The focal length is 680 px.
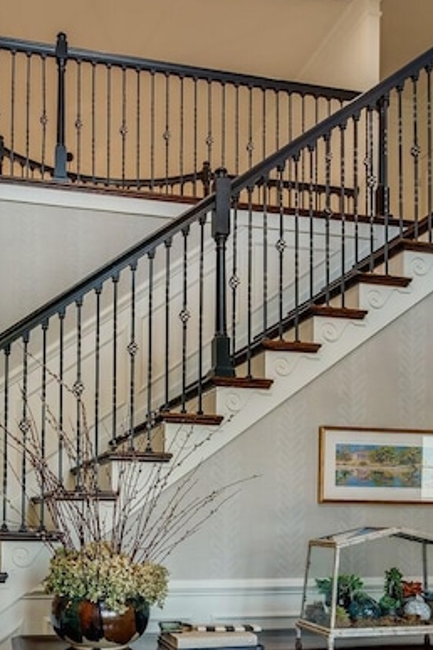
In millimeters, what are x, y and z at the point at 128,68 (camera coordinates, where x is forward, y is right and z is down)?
(5150, -643, -1642)

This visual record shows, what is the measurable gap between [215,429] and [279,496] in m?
0.49

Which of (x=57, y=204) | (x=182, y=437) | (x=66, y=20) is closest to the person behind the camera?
(x=182, y=437)

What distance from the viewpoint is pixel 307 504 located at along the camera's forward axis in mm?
3456

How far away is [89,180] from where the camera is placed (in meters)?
5.23

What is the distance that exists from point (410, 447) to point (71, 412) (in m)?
2.06

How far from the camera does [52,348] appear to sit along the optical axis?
173 inches

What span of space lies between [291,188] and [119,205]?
1162mm

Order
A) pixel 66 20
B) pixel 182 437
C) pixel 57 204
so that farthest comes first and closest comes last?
pixel 66 20 > pixel 57 204 > pixel 182 437

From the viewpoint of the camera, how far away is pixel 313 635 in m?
2.72

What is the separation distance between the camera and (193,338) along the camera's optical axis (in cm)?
488

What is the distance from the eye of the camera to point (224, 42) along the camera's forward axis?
8.04m

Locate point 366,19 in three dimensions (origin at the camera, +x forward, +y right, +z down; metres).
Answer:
(7.40, 1.28, -2.61)

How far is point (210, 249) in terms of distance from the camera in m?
4.97

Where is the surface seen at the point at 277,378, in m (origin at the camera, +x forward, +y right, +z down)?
(3.55, 0.30, 0.30)

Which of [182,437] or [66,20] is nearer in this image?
[182,437]

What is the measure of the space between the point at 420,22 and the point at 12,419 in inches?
241

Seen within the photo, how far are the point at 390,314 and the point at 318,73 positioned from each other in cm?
501

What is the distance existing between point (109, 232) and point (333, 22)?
13.4ft

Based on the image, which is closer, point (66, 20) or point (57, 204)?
point (57, 204)

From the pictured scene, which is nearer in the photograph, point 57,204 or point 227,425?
point 227,425

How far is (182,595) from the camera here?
309 centimetres

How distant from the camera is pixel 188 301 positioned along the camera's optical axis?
4890 millimetres
